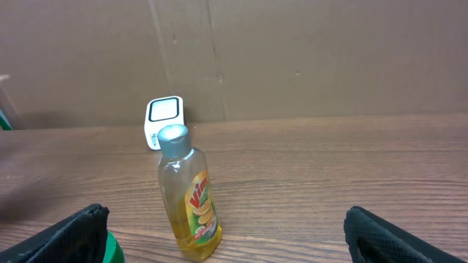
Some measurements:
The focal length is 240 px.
Euclidean distance to the bottle at [183, 172] from fingertips:
15.3 cm
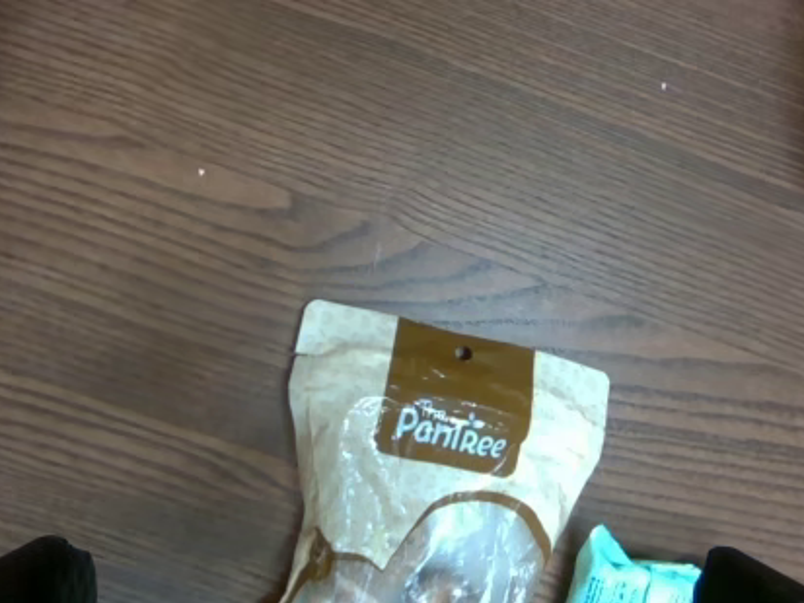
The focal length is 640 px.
Euclidean distance to the snack bag at [452, 421] from fingertips:
19.1 cm
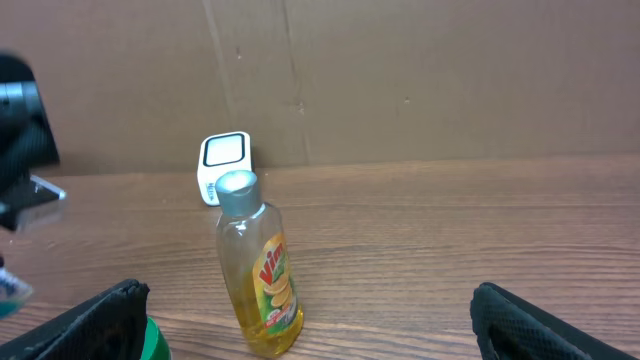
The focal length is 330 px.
Euclidean distance to the bottle at [250, 241] from fingertips:
15.4 cm
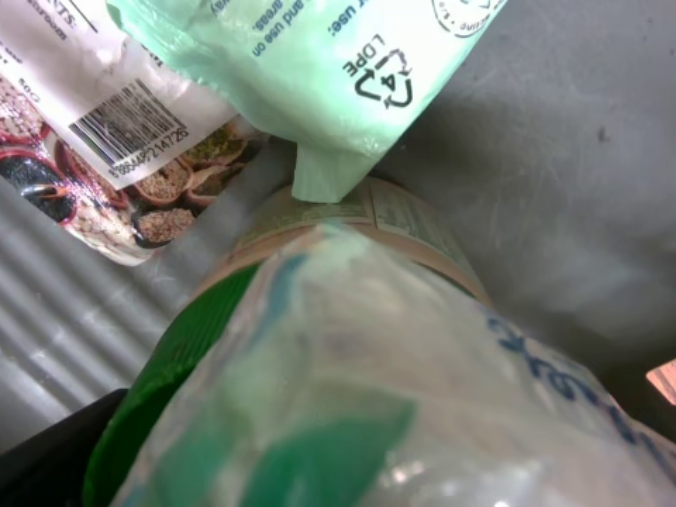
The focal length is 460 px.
Euclidean distance to the barcode at [131, 120] from fingertips:
7.4 cm
